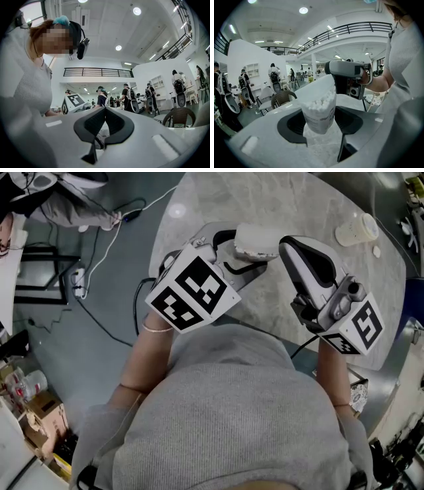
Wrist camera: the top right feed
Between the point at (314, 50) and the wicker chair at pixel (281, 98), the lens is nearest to the wicker chair at pixel (281, 98).
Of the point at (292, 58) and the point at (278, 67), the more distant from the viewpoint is the point at (292, 58).
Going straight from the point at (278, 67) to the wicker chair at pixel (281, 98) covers 2.6 metres.
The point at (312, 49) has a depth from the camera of 3.3 metres.
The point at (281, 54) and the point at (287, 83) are 3.3 metres apart.
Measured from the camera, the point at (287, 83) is 2.8 metres away.
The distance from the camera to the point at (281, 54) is 3.7 metres.
